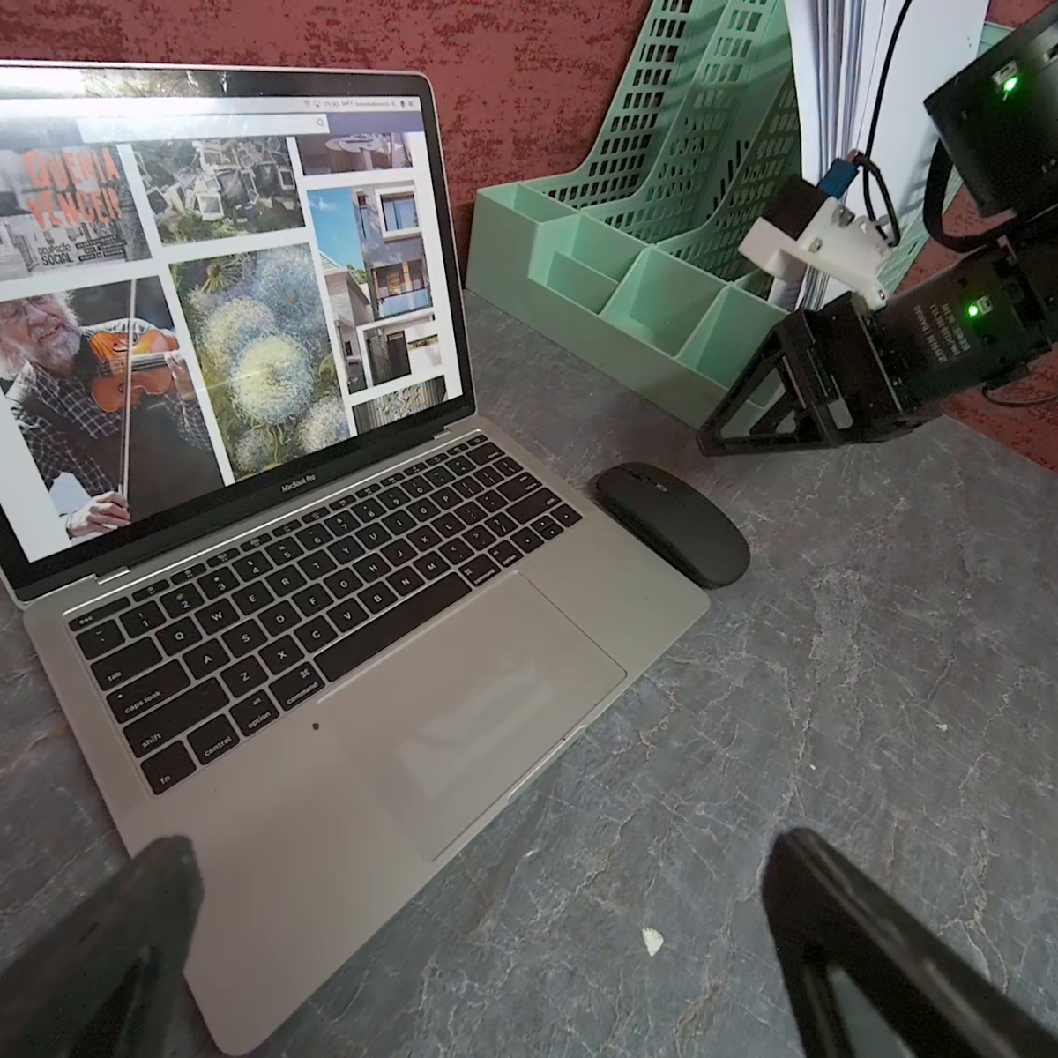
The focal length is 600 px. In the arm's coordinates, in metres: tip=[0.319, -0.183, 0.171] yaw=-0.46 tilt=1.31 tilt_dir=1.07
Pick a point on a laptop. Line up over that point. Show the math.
Laptop: pixel (339, 614)
Spot straight below the gripper: (413, 1053)
Offset right in the image ~ -0.054 m
Offset up in the image ~ 0.166 m
Image right, in the arm's axes = (cos(yaw), sin(yaw)) = (cos(-0.46), sin(-0.46)) = (0.896, -0.444)
Image up, in the arm's axes = (-sin(yaw), cos(yaw)) = (0.444, 0.896)
Move = offset right * image right + offset up * image up = -0.054 * (0.896, -0.444) + 0.166 * (0.444, 0.896) = (0.025, 0.173) m
New position = tip + move = (0.319, -0.183) + (0.025, 0.173) = (0.344, -0.010) m
Distance to move = sqrt(0.025**2 + 0.173**2) = 0.175 m
Lined up before the move (within 0.02 m)? 0.175 >= 0.02, so no
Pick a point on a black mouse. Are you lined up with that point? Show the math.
Black mouse: pixel (674, 519)
Spot straight below the gripper: (413, 1053)
Offset right in the image ~ 0.153 m
Offset up in the image ~ 0.263 m
Image right, in the arm's axes = (cos(yaw), sin(yaw)) = (cos(-0.46), sin(-0.46)) = (0.896, -0.444)
Image up, in the arm's axes = (-sin(yaw), cos(yaw)) = (0.444, 0.896)
Move = offset right * image right + offset up * image up = 0.153 * (0.896, -0.444) + 0.263 * (0.444, 0.896) = (0.254, 0.168) m
New position = tip + move = (0.319, -0.183) + (0.254, 0.168) = (0.573, -0.015) m
Distance to move = sqrt(0.254**2 + 0.168**2) = 0.305 m
Lined up (within 0.02 m)? 0.305 >= 0.02, so no
